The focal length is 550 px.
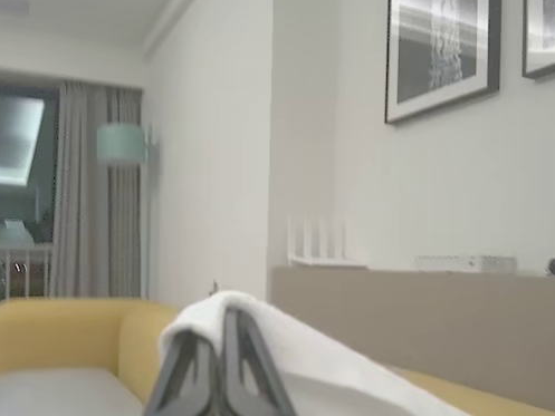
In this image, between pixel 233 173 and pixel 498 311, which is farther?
pixel 233 173

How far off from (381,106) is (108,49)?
8.538 feet

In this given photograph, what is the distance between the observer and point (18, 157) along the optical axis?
3.846 metres

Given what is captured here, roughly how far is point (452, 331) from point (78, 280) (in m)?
2.986

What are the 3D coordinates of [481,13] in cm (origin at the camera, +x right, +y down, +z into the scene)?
(52.9, -50.3, 156.5)

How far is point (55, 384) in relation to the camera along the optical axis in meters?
2.189

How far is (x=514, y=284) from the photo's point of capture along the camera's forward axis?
108.6cm

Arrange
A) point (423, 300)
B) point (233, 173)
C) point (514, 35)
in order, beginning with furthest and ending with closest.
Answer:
point (233, 173) > point (514, 35) > point (423, 300)

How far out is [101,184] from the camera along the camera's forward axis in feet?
12.403

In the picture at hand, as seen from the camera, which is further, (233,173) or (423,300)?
(233,173)

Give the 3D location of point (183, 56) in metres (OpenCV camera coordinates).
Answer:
(-0.531, -0.844, 3.145)

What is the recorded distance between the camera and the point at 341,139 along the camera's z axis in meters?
2.151

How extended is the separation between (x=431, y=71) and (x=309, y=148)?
21.73 inches

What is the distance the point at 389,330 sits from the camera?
4.600 feet

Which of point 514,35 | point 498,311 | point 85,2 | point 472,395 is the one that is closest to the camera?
point 472,395

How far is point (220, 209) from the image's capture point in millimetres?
2462

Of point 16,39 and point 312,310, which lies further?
point 16,39

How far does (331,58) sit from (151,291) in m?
1.930

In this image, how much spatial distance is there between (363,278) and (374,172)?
21.71 inches

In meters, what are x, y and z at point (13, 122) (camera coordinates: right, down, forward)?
(-1.905, -0.630, 3.866)

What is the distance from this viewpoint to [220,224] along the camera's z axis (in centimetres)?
244.9

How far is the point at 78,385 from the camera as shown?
2.217 metres

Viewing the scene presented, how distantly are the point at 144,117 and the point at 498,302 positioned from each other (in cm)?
324.9
